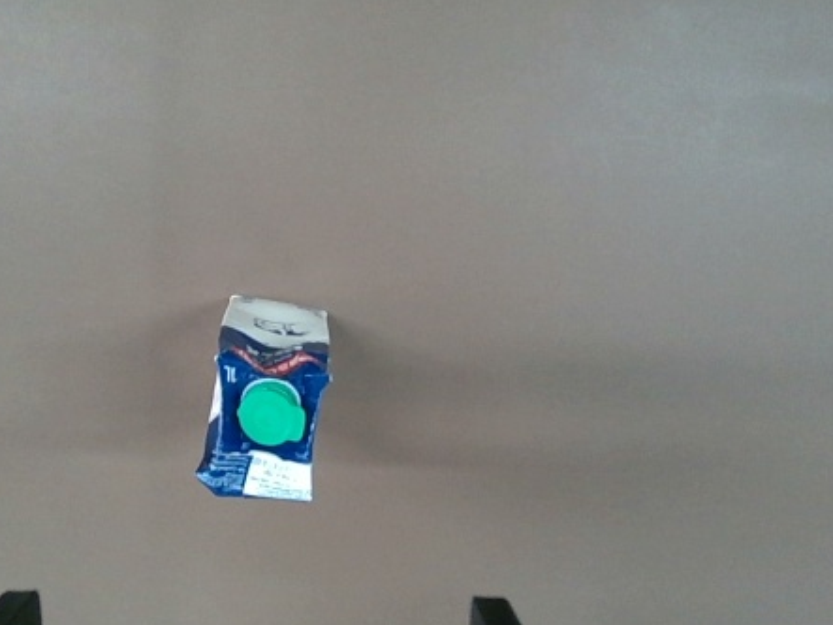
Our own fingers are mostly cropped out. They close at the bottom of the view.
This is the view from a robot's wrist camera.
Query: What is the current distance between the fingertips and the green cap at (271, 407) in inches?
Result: 8.5
